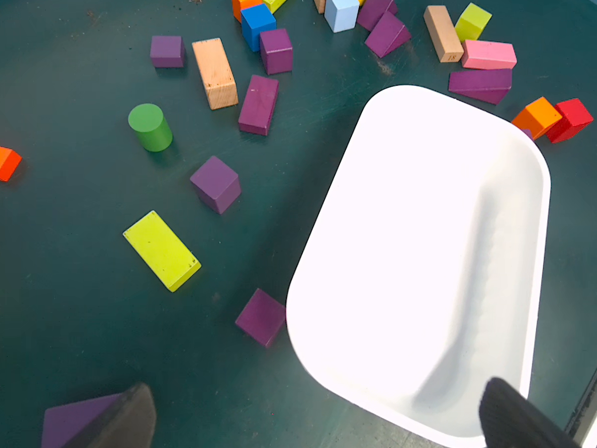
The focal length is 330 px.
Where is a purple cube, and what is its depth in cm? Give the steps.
Location: (260, 319)
Opposite edges: (245, 306), (280, 329)
Apparent size = sqrt((280 - 245)**2 + (329 - 306)**2) = 42 px
Real size ~ 2.9 cm
Distance = focal length * real size / apparent size = 330 * 2.9 / 42 = 22.8 cm
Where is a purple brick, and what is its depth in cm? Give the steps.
Location: (257, 111)
Opposite edges: (251, 132), (266, 77)
Apparent size = sqrt((266 - 251)**2 + (132 - 77)**2) = 57 px
Real size ~ 5.9 cm
Distance = focal length * real size / apparent size = 330 * 5.9 / 57 = 34.2 cm
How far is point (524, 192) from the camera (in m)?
0.278
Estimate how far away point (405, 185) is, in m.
0.326
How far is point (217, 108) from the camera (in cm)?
33.9
